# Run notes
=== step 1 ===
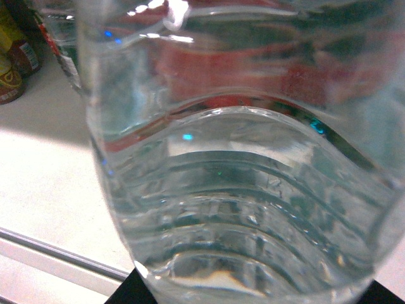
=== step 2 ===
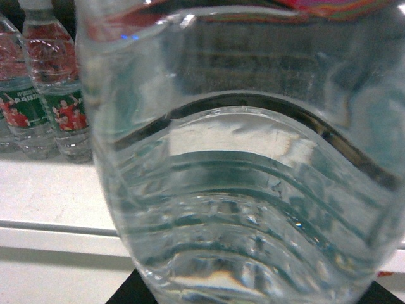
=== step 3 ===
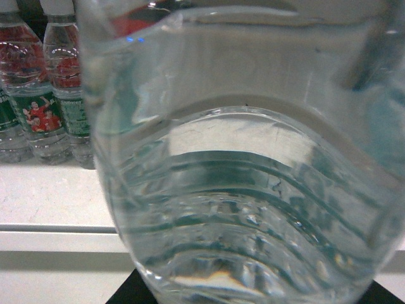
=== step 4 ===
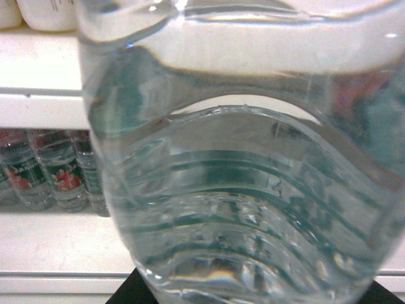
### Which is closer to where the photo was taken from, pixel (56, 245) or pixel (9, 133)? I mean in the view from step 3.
pixel (56, 245)

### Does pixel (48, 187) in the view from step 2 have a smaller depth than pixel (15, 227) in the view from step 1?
No.

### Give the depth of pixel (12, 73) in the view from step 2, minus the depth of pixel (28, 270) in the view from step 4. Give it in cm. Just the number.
-6.0

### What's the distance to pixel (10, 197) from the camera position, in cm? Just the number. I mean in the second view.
33.2

